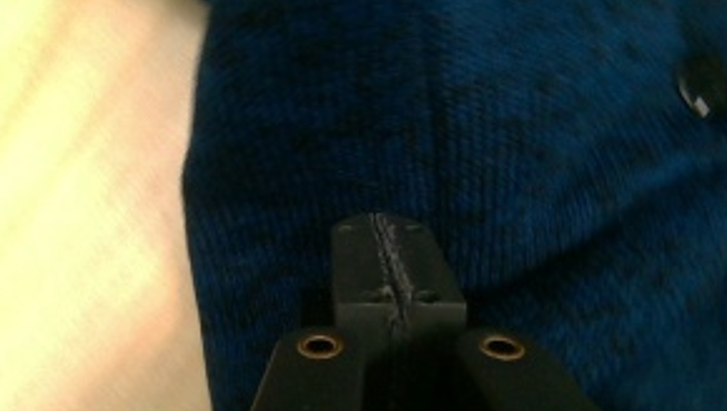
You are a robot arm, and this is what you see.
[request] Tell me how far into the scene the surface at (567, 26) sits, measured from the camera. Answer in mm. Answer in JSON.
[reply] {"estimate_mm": 101}
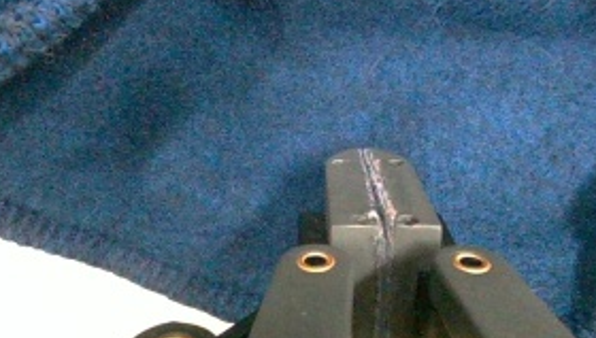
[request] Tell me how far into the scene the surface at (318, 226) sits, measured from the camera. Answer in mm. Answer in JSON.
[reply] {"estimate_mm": 87}
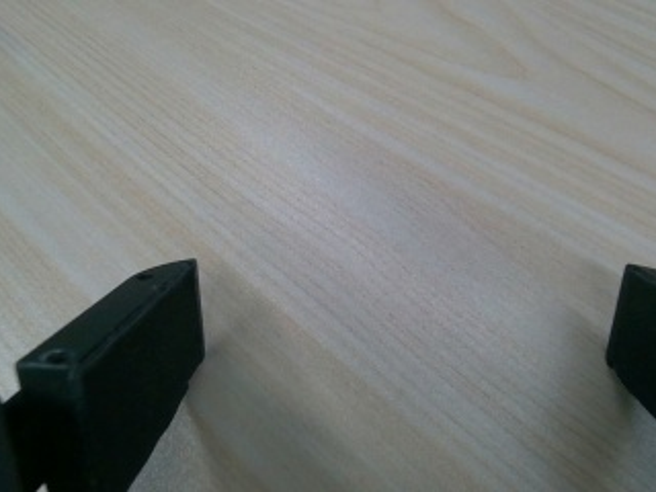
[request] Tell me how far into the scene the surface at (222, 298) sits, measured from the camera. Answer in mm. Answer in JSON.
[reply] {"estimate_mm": 109}
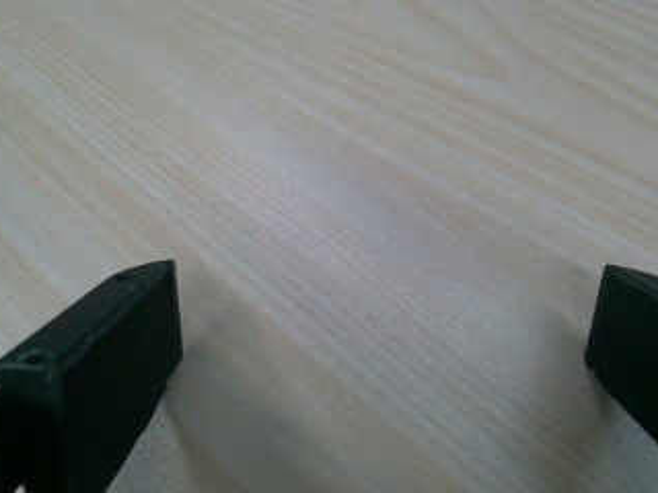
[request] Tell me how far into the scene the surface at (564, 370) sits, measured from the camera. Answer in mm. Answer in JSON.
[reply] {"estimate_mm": 97}
